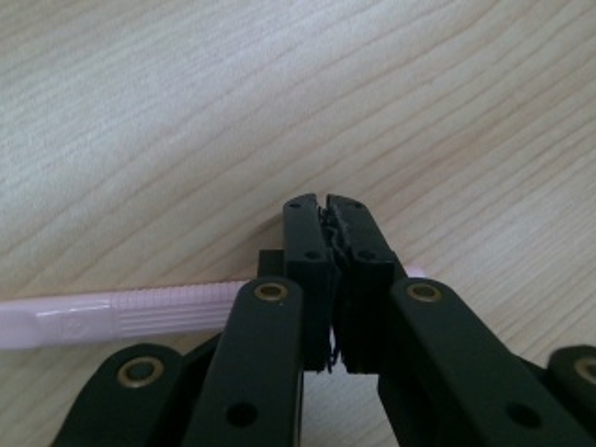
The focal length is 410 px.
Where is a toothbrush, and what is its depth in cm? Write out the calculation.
Location: (27, 323)
Edge pixels: (64, 297), (68, 343)
Apparent span = √((68 − 64)² + (343 − 297)²) = 46 px
True span ≈ 1.2 cm
Distance = focal length × true span ÷ apparent span = 410 × 1.2 ÷ 46 = 10.7 cm
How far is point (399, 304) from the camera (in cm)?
7.0
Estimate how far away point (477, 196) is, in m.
0.12
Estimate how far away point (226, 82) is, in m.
0.11
